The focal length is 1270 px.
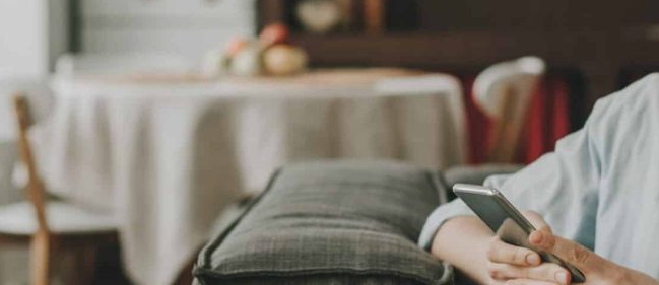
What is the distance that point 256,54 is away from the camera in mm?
3536

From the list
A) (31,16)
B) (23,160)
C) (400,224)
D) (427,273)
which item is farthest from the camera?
(31,16)

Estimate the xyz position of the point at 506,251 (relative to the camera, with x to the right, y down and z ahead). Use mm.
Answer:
(169, 104, 1208)

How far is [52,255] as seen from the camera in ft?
10.3

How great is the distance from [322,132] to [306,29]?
1.62m

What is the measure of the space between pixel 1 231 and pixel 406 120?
1.04 metres

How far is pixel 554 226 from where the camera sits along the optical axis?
141cm

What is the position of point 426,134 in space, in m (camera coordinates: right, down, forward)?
(0.25, -0.02, 3.20)

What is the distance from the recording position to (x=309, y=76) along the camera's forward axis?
356cm

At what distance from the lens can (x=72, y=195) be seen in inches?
124

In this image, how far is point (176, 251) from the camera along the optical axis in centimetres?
307

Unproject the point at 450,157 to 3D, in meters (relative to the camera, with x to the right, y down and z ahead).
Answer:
(0.32, 0.04, 3.30)

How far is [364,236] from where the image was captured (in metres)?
1.34

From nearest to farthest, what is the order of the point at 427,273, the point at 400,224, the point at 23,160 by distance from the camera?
the point at 427,273, the point at 400,224, the point at 23,160

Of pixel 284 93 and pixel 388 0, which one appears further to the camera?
pixel 388 0

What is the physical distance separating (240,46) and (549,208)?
228 cm

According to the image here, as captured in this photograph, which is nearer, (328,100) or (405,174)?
(405,174)

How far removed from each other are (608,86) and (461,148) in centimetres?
131

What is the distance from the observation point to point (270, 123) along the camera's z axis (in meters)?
3.08

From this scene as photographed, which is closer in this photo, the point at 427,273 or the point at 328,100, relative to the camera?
the point at 427,273

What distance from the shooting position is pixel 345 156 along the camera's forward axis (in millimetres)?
3149

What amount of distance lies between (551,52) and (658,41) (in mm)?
375

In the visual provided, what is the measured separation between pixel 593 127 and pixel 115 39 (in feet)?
11.6
